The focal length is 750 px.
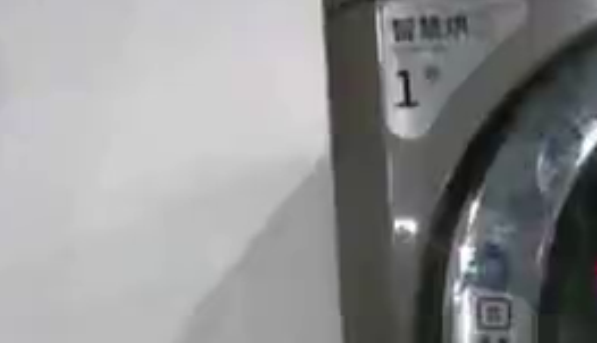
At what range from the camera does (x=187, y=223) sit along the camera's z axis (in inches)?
53.83

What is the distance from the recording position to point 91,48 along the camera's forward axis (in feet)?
4.86

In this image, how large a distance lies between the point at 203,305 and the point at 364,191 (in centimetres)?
77.7

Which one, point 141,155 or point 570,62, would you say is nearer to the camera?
point 570,62

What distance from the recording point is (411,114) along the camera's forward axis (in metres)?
0.61

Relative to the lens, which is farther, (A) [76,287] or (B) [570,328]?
(A) [76,287]

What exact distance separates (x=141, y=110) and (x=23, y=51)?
0.825ft

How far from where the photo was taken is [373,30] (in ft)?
2.07

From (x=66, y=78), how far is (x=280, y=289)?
0.56 metres

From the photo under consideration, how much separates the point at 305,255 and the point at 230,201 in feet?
0.55

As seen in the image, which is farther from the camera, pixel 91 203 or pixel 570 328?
pixel 91 203

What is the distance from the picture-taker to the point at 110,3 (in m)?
1.50

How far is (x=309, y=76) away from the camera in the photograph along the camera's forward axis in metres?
1.42

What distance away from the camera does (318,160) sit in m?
1.37

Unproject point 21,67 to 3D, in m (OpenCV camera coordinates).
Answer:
(-0.498, -0.187, 1.486)

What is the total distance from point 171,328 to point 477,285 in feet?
2.90

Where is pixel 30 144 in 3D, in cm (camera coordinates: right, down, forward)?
(-47.2, -4.5, 144.2)

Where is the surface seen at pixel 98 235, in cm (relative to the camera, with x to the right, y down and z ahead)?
(-34.4, 11.5, 138.1)

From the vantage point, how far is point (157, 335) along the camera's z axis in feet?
4.33

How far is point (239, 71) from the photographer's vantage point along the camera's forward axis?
143.7 centimetres

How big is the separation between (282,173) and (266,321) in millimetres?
265
